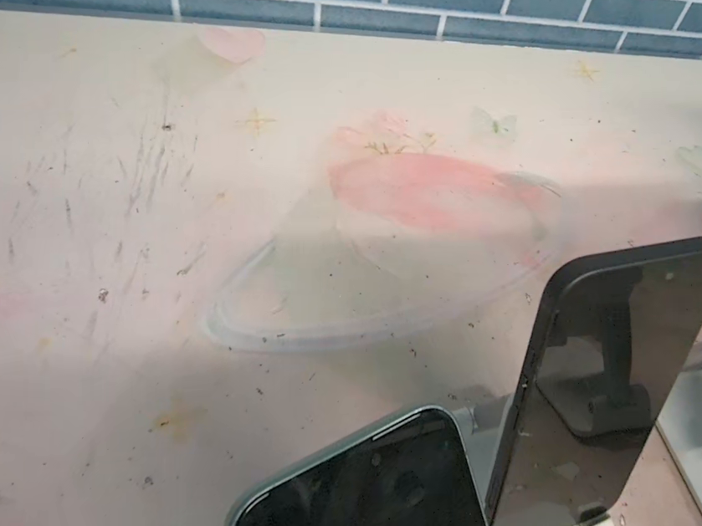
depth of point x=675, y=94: 53cm
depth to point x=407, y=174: 42cm
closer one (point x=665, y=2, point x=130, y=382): point x=130, y=382
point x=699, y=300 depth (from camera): 18cm
